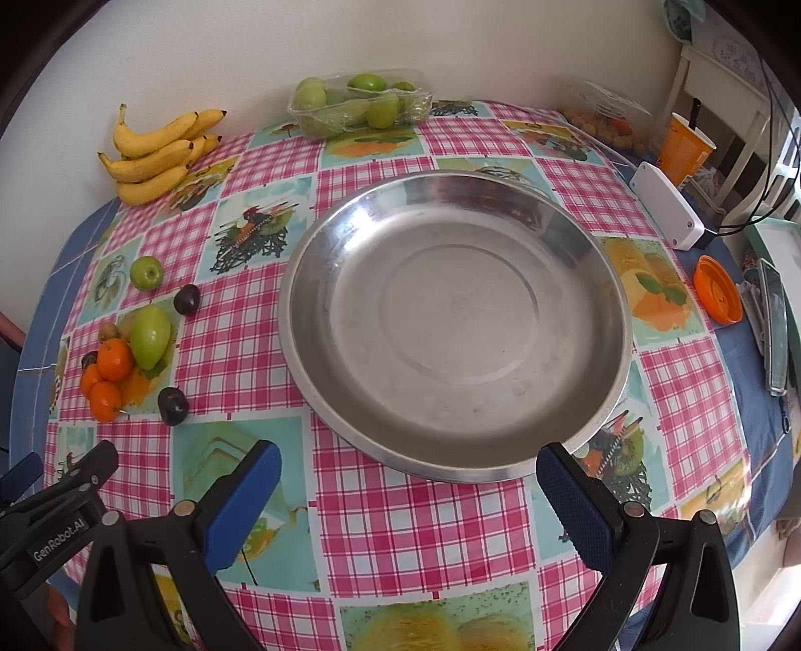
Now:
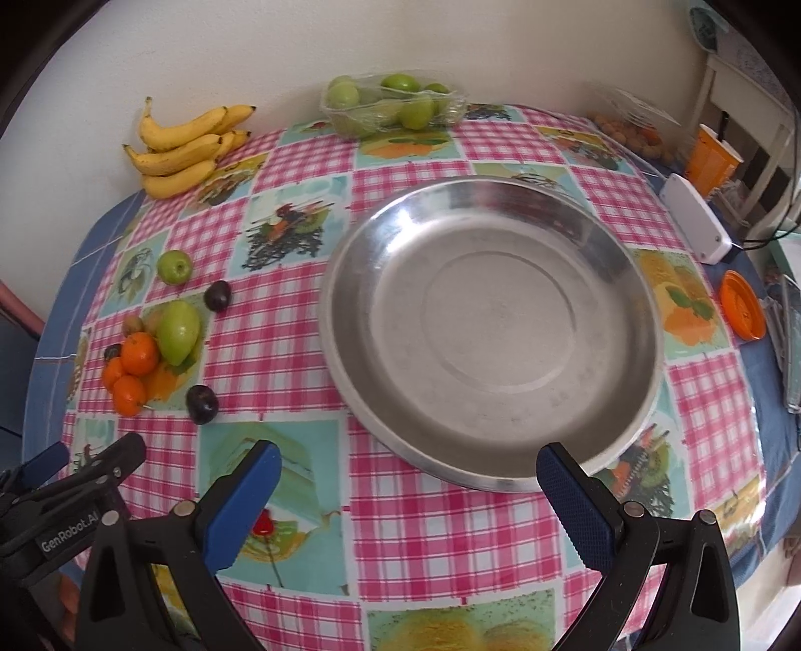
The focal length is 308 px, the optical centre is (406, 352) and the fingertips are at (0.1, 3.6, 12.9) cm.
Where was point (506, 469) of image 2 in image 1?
[470, 460]
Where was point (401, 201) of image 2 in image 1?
[359, 199]
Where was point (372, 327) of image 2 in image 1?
[331, 324]
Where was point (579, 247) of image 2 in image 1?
[539, 235]
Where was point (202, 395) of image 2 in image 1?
[172, 396]
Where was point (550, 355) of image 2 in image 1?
[513, 344]
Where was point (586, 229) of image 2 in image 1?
[545, 216]
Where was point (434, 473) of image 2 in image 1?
[396, 467]
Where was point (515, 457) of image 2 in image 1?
[479, 448]
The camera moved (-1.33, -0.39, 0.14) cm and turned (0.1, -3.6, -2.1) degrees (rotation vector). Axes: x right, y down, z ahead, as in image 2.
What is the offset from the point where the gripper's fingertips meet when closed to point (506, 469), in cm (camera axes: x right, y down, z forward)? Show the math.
Same point in image 1: (470, 460)
Lens distortion: too large to triangulate
Depth ≈ 14.6 cm
Right of the camera ≈ 5.2 cm
Down from the camera ≈ 6.1 cm
Offset = (right, down, depth) − fingertips = (5.2, 6.1, 14.6) − (0.1, 3.6, 12.9) = (5.1, 2.5, 1.7) cm
If I closed now, would that point be between the fingertips? no
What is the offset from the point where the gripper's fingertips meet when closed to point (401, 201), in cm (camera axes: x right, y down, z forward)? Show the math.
Same point in image 1: (359, 199)
Lens distortion: too large to triangulate
Depth ≈ 21.9 cm
Right of the camera ≈ -0.4 cm
Down from the camera ≈ -11.7 cm
Offset = (right, down, depth) − fingertips = (-0.4, -11.7, 21.9) − (0.1, 3.6, 12.9) = (-0.5, -15.3, 9.0) cm
If I closed now, would that point be between the fingertips? no
